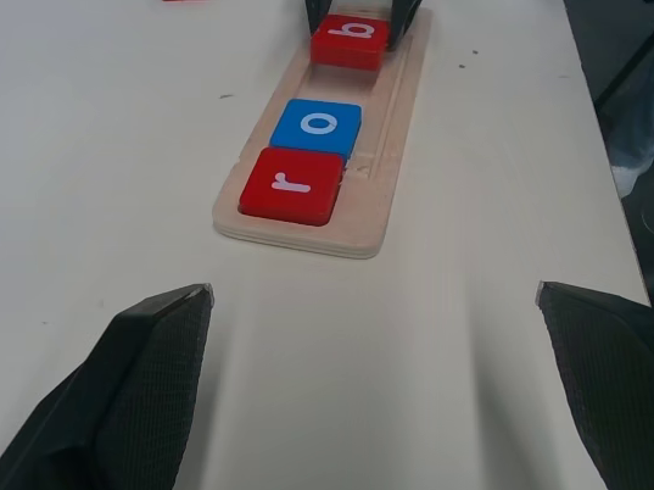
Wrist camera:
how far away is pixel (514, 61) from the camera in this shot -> Maybe 235 mm.
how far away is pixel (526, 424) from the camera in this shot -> Maybe 124 mm.
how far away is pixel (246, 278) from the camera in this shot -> Maybe 157 mm.
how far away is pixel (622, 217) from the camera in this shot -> Maybe 170 mm.
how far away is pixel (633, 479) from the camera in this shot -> Maybe 70 mm.
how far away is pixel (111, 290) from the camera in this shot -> Maybe 156 mm.
